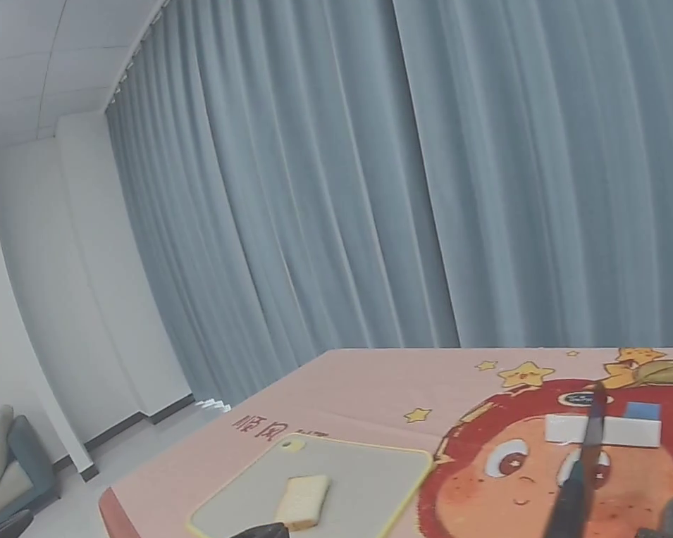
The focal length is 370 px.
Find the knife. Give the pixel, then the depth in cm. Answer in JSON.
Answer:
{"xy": [560, 532], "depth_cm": 13.9}

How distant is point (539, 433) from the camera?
314mm

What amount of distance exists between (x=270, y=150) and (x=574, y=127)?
128.0 centimetres

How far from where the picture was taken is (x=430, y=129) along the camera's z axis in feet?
3.58

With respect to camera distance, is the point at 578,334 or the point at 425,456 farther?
the point at 578,334

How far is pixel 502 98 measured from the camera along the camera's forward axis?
3.119 ft

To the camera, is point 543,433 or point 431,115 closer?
point 543,433

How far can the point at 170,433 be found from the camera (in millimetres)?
2937

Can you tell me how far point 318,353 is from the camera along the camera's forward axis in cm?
181.6

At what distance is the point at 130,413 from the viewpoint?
11.293 ft

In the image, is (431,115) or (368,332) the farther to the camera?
(368,332)

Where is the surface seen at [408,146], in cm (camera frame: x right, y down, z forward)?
(21.1, -39.9, 117.3)

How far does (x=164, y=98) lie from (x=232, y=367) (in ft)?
5.97

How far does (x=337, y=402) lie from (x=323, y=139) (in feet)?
3.69

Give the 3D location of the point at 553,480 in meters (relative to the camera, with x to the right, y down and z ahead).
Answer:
(0.180, 0.182, 0.242)

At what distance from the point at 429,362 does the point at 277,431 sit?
0.923ft

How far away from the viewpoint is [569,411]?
329mm

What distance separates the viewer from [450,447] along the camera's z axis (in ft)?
1.15
